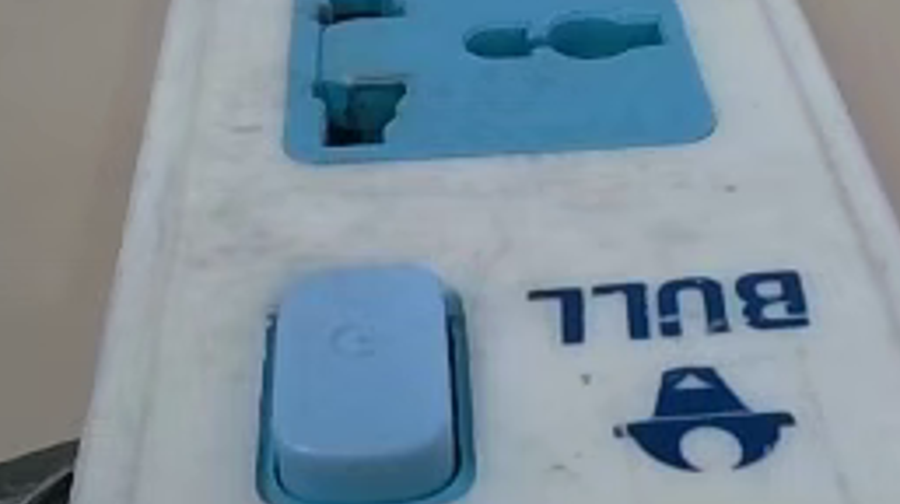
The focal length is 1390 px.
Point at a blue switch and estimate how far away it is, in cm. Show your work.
Location: (365, 393)
Edges: (267, 388), (457, 388)
Span in the image = 457 - 267 = 190 px
Physical span: about 1.1 cm
Depth = focal length * physical span / span in the image = 1390 * 1.1 / 190 = 8.0 cm
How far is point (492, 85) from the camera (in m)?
0.108
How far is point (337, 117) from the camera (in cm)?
11.0
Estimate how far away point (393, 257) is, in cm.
9.3
